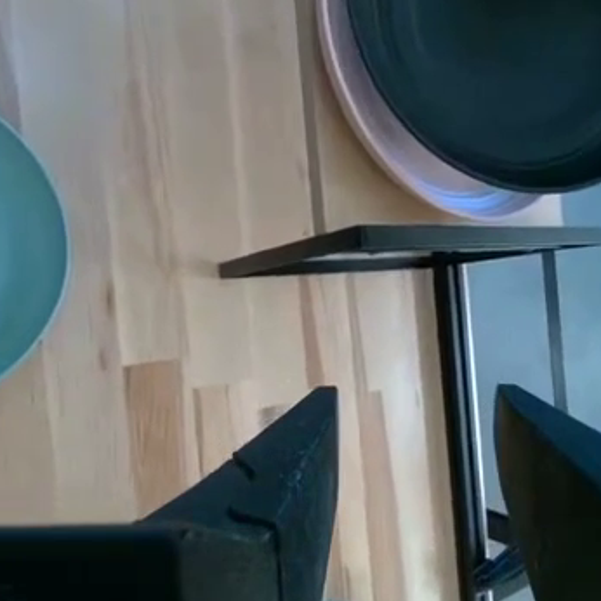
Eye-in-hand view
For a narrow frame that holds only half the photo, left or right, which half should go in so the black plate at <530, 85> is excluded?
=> left
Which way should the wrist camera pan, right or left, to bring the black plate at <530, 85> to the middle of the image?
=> right
